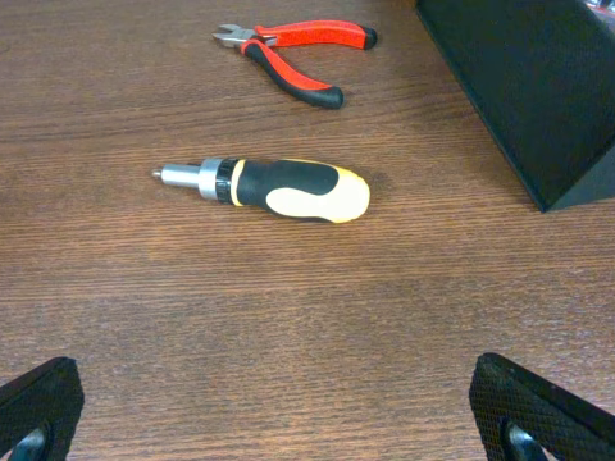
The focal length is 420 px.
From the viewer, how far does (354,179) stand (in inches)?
7.88

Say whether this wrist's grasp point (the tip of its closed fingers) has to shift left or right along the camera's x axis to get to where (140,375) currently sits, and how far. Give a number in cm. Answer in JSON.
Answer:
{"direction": "left", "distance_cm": 6.9}

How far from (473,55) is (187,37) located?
0.19 metres

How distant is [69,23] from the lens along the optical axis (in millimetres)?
306

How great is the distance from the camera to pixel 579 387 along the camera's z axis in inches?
7.23

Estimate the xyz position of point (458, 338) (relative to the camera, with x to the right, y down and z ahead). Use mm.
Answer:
(68, 49, 193)

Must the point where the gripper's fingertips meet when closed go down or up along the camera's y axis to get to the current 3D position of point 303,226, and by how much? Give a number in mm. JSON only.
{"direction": "up", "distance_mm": 36}

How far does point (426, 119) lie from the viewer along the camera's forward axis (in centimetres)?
25.6

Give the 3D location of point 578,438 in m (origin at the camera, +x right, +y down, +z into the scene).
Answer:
(0.041, 0.032, 0.066)

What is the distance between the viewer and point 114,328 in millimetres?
194

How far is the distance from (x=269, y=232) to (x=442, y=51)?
0.17 metres

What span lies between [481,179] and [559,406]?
0.18 metres

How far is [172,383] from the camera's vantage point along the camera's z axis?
0.600 ft

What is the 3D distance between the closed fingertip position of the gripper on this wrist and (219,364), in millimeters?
102

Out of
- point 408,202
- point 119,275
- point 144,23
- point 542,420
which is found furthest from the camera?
point 144,23

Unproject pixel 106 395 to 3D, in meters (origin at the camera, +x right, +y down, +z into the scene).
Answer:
(-0.090, 0.074, 0.180)

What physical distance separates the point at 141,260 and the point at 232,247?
0.157 feet

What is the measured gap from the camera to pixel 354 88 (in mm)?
269

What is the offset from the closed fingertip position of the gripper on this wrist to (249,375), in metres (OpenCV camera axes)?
(-0.019, 0.031, 0.090)

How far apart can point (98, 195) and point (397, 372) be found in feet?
0.61

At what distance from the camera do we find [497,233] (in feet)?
0.72

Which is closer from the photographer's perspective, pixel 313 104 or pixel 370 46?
pixel 313 104

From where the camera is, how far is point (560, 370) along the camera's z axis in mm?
187

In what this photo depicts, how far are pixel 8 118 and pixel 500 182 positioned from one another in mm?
307

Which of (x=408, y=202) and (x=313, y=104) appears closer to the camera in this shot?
(x=408, y=202)

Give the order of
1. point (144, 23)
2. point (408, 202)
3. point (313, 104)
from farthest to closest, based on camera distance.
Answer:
point (144, 23) > point (313, 104) > point (408, 202)

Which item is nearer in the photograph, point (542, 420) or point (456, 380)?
point (542, 420)
